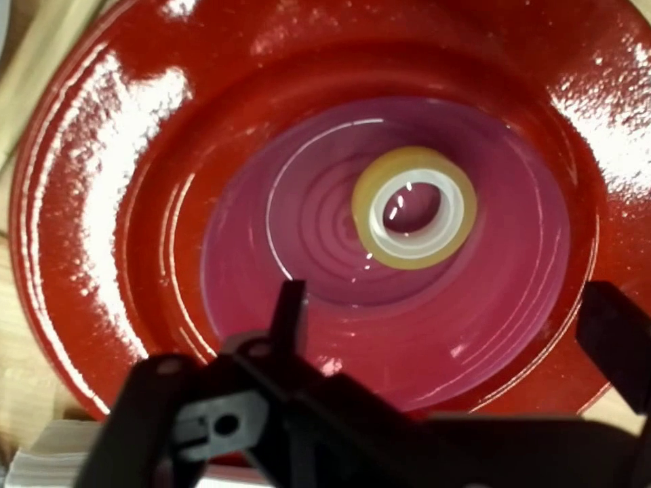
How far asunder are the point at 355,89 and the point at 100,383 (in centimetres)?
15.4

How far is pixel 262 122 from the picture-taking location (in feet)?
0.574

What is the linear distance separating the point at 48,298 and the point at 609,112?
0.684ft

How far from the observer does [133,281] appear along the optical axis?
19.4cm

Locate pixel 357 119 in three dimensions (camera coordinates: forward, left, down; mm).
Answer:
(178, -11, -45)

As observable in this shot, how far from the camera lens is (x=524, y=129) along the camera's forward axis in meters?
0.177

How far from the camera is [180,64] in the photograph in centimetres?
15.3

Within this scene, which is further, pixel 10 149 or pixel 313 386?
pixel 10 149

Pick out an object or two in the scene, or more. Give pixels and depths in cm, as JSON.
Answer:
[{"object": "tape", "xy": [416, 245], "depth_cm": 18.9}, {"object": "purple bowl", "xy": [319, 217], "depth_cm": 19.8}]

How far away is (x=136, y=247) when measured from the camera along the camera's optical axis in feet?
0.617

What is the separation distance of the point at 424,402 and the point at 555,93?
15.2 centimetres

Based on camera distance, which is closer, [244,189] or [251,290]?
[244,189]

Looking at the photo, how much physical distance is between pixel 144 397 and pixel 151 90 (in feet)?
0.321

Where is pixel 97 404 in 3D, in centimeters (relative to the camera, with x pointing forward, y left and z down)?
(21.2, 9.4, 6.7)

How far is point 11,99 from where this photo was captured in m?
0.169

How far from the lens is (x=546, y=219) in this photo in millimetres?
198

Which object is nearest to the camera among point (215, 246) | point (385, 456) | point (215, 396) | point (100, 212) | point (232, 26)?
point (385, 456)

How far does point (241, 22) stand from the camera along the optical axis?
148mm
